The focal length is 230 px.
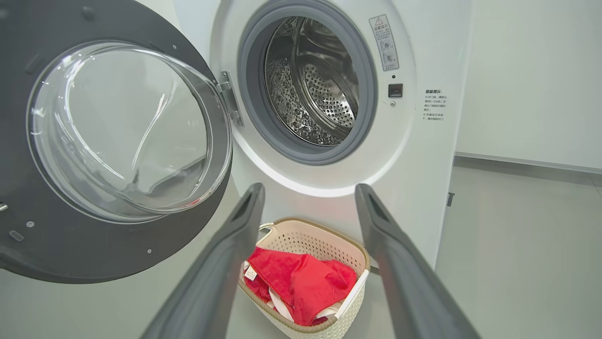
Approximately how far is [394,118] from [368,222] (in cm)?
37.3

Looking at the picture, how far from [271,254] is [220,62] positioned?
0.509 metres

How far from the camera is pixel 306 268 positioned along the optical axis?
1.846 ft

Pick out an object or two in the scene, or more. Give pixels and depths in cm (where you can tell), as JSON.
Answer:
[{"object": "drum", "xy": [315, 94]}, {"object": "pale wall", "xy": [531, 80], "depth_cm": 71.2}, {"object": "basket", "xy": [310, 235], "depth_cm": 64.2}]

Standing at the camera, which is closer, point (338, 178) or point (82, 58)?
point (82, 58)

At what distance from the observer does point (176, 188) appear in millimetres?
410

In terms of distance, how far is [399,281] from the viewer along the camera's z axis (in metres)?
0.069

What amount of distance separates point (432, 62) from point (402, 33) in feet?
0.207

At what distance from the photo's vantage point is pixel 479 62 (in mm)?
769

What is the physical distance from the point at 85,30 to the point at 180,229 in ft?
1.142

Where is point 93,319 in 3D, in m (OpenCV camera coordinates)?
(-0.626, 0.402, 0.660)

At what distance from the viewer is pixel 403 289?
0.066m

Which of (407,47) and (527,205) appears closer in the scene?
(407,47)

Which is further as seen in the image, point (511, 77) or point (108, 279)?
point (511, 77)

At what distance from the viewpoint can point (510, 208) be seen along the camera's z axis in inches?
29.43

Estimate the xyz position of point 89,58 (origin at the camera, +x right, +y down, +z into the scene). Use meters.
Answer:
(-0.297, -0.182, 0.307)

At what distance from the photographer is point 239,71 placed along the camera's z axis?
0.541 metres

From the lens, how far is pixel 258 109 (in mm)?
588
